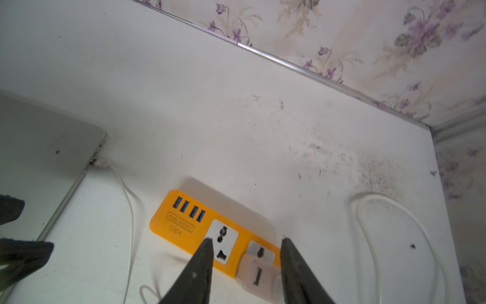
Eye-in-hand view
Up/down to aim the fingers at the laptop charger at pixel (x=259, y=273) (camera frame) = down
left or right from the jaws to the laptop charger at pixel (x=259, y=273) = right
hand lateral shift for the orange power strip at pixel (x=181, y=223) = 7.2 cm to the left
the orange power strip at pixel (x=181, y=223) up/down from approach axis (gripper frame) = 6.8 cm down
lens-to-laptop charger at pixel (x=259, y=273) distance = 15.2 cm
